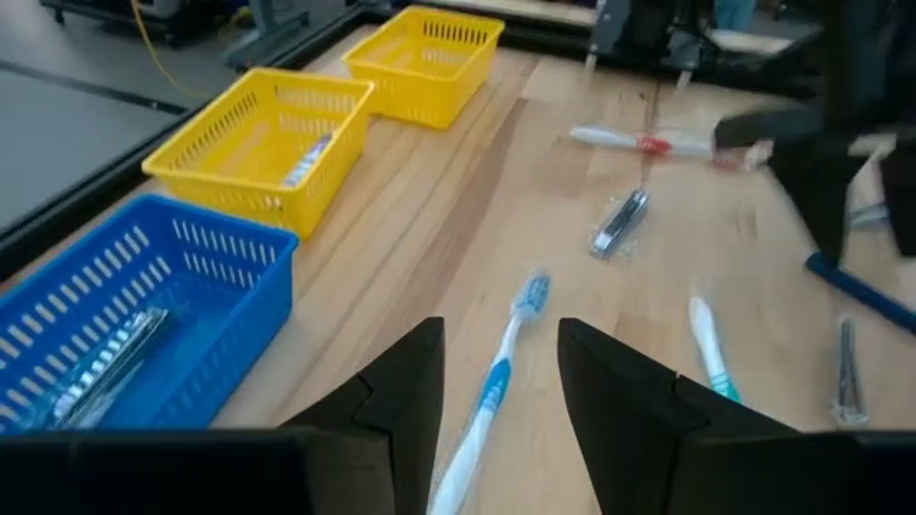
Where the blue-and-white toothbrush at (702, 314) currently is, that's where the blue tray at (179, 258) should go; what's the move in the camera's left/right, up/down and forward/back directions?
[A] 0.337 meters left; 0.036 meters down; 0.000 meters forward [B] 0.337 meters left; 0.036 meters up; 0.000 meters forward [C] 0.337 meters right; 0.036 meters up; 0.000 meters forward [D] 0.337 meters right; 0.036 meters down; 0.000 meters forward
[D]
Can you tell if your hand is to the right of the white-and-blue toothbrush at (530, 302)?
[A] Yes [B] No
[B]
